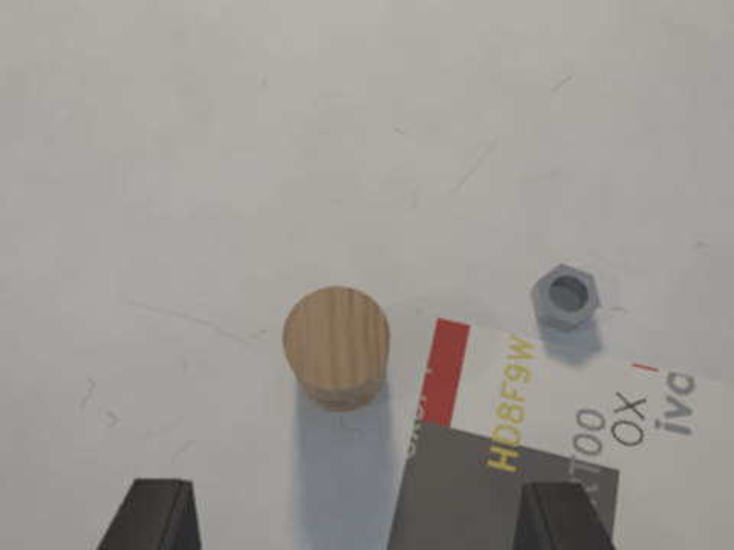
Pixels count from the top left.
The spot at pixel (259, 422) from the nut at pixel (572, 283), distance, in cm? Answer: The spot at pixel (259, 422) and the nut at pixel (572, 283) sit about 11.5 centimeters from each other.
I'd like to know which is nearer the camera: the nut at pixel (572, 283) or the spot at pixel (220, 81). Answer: Between the spot at pixel (220, 81) and the nut at pixel (572, 283), the nearer to the camera turns out to be the nut at pixel (572, 283).
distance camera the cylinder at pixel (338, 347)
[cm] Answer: The cylinder at pixel (338, 347) lies at roughly 18.5 centimeters from the camera.
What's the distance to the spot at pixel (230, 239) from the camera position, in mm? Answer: The range from the camera to the spot at pixel (230, 239) is 237 millimeters.
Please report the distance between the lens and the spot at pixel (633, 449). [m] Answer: Along the camera's viewing axis, the spot at pixel (633, 449) is 0.209 meters out.
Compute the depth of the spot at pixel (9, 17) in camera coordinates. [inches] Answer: Seen from the camera, the spot at pixel (9, 17) lies at a depth of 10.8 inches.
